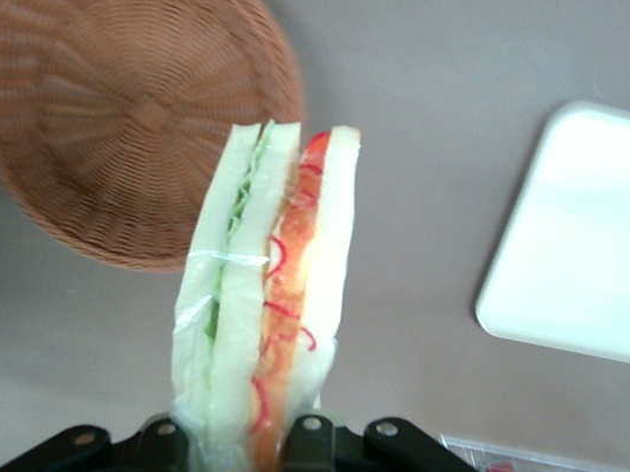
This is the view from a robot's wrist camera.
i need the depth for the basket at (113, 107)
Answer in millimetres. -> around 437 mm
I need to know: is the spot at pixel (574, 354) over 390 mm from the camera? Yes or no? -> yes
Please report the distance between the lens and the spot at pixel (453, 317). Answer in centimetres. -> around 53.4 cm
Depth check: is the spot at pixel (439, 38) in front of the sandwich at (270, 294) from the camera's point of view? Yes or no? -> no
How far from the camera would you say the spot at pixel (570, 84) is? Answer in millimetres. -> around 439 mm
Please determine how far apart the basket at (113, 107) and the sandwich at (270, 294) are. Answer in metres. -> around 0.385 m
